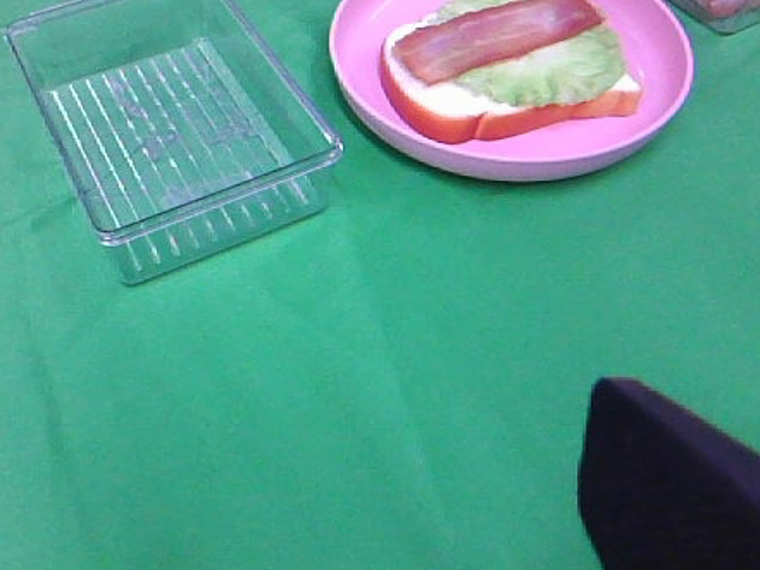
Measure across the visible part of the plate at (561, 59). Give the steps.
True size: about 20.6 cm
Edges: (331, 59), (691, 59)
Size in the image = 691 - 331 = 360 px
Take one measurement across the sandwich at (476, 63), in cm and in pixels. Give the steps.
True size: about 14.5 cm
Edges: (381, 81), (618, 37)
Size in the image = sqrt((618 - 381)^2 + (81 - 37)^2) = 241 px
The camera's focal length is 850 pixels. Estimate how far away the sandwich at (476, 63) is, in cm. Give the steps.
Depth = focal length * true size / size in the image = 850 * 14.5 / 241 = 51.1 cm
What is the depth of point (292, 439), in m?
0.382
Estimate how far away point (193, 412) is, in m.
0.392
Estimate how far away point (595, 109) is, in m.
0.495
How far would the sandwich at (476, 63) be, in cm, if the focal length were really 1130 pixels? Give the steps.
Depth = focal length * true size / size in the image = 1130 * 14.5 / 241 = 68.0 cm
